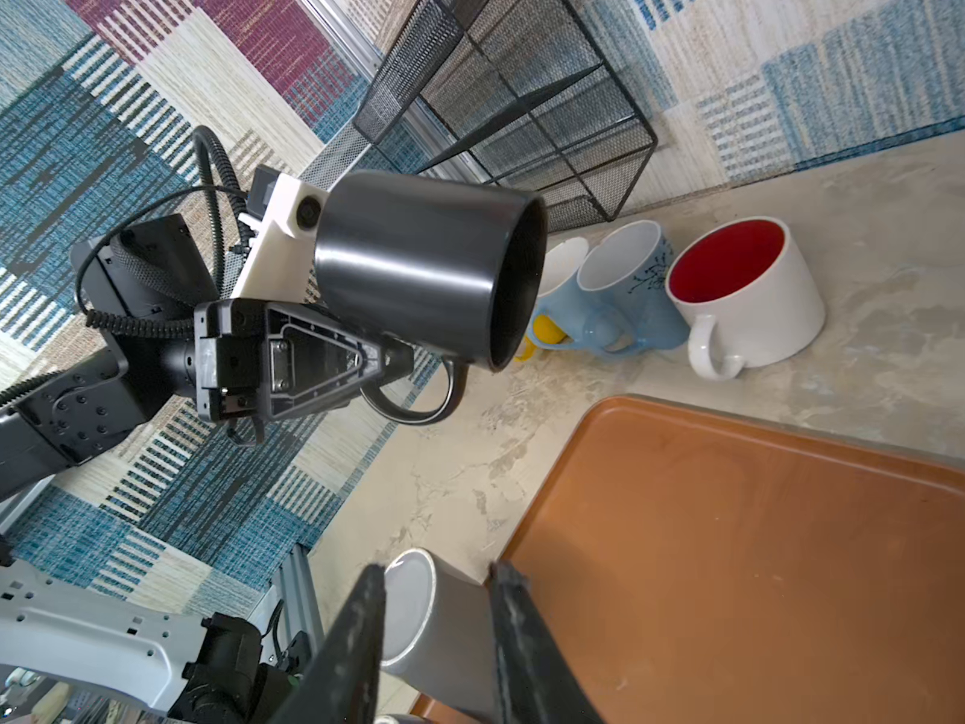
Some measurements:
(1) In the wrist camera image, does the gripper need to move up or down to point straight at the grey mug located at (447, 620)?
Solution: down
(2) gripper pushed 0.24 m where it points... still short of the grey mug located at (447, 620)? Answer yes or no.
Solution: No
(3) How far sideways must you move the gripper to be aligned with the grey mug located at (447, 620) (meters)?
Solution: right 0.009
